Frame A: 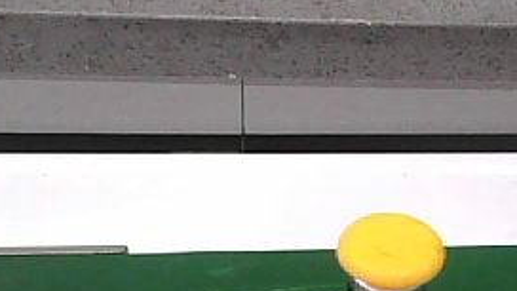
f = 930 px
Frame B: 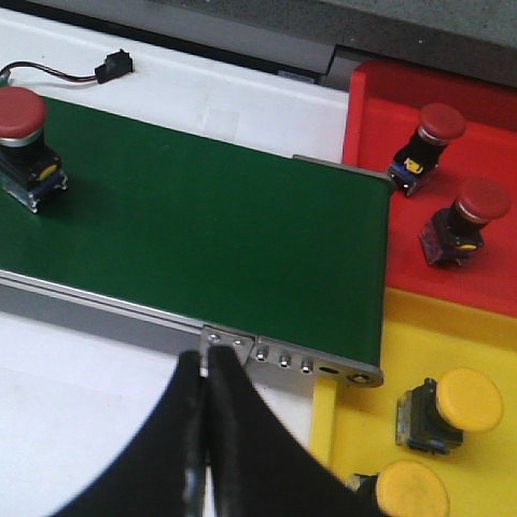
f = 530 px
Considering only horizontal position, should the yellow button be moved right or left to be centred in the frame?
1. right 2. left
2
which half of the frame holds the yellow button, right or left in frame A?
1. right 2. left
1
